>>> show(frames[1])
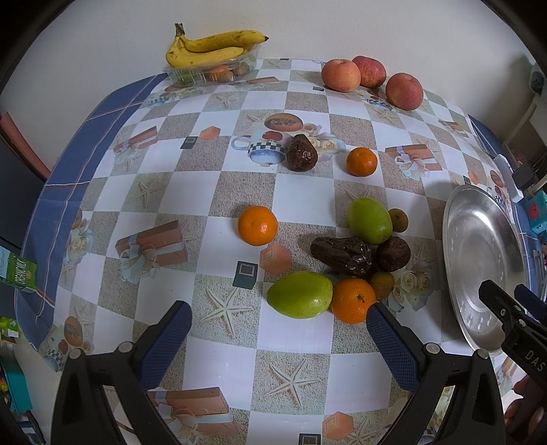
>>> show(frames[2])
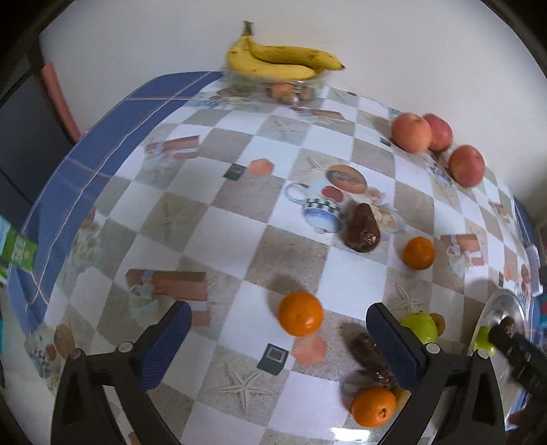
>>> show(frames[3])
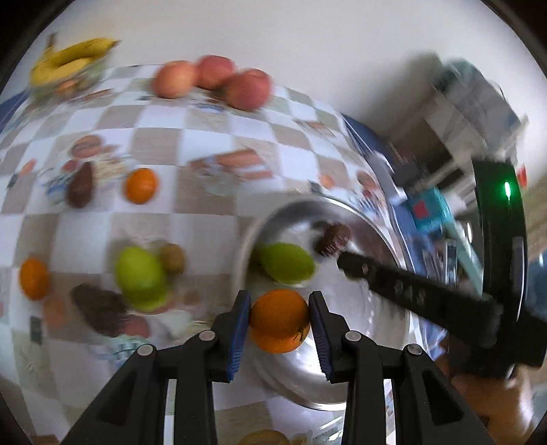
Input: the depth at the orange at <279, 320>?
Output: approximately 11.0cm
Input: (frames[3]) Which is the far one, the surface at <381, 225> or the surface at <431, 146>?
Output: the surface at <431, 146>
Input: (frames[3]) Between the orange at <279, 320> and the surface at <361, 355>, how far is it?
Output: approximately 5.3cm
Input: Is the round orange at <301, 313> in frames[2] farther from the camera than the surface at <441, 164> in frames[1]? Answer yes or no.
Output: no
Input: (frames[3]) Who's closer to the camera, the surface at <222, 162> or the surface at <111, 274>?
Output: the surface at <111, 274>
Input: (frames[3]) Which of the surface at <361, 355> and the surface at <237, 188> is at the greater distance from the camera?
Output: the surface at <237, 188>
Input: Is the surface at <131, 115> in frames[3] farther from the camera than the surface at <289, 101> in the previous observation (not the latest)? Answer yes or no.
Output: no
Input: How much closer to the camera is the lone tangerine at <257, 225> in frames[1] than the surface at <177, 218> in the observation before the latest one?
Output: 3.0cm
